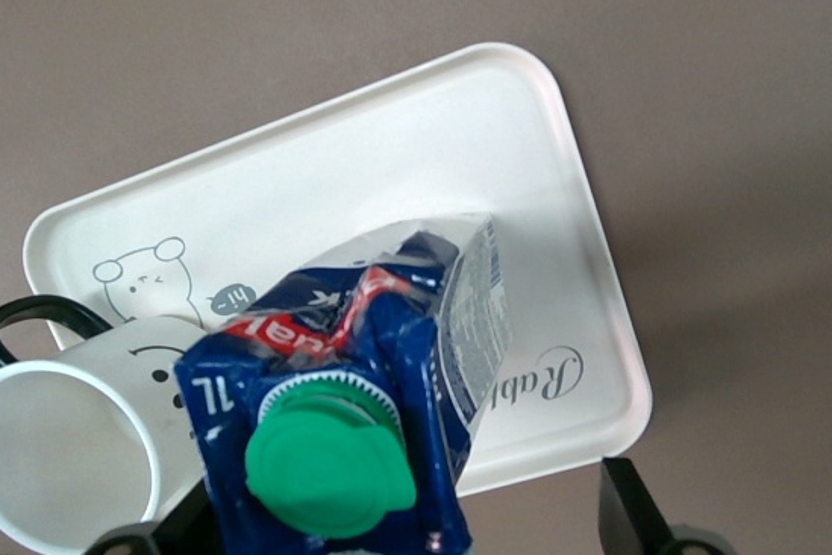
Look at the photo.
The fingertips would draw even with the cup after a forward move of 12.8 cm.
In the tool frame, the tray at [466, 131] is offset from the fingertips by 0.9 cm to the right, 10.7 cm up and 14.0 cm forward.
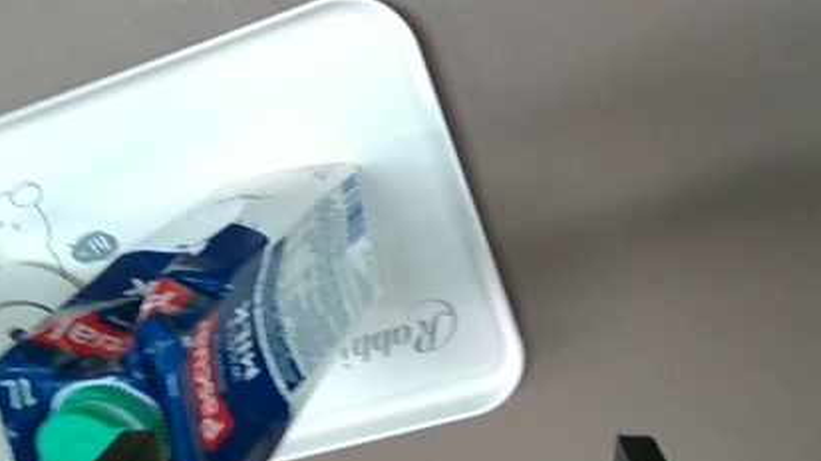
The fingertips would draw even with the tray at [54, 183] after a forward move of 24.0 cm.
